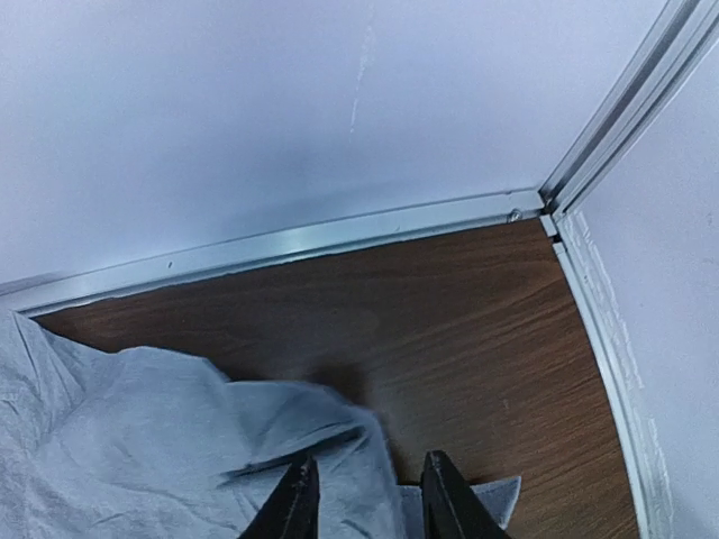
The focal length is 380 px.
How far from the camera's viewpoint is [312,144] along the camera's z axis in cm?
22.5

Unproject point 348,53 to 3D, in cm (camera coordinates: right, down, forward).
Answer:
(-0.8, -10.7, 17.0)

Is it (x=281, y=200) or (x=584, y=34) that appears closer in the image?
(x=584, y=34)

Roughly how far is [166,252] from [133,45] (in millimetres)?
186

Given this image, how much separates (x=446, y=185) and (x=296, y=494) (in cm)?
27.5

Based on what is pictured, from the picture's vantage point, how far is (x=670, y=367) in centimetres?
23.9

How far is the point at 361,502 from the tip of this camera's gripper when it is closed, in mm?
154

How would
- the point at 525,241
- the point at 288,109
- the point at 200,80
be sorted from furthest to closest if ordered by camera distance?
the point at 525,241, the point at 288,109, the point at 200,80

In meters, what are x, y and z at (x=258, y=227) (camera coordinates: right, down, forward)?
(-0.083, -0.031, 0.288)

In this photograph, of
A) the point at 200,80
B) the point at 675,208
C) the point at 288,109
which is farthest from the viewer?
the point at 675,208

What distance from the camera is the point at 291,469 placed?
0.080 m

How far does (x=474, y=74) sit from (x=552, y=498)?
0.950 ft

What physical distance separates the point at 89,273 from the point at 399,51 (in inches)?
11.70

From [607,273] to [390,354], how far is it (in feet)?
0.711

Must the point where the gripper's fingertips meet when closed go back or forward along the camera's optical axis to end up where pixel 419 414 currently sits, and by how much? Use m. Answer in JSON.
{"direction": "forward", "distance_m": 0.148}

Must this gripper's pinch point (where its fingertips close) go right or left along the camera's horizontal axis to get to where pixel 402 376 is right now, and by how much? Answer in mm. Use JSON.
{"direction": "right", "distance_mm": 24}

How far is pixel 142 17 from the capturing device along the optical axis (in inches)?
4.63

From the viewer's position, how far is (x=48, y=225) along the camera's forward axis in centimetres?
20.5

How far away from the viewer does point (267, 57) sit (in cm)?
16.0

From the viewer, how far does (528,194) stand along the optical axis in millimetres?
333

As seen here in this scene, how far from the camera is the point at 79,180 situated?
184mm

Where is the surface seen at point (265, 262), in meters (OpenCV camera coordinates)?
(-0.076, -0.004, 0.284)

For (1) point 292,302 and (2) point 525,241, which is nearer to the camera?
(1) point 292,302

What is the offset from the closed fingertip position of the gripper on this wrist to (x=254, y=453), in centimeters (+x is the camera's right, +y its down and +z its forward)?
(-7.4, 6.7, 13.0)

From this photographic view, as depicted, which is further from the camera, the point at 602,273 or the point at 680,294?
the point at 602,273

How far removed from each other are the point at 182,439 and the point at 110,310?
11.7cm

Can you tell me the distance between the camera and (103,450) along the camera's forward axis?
0.208 meters
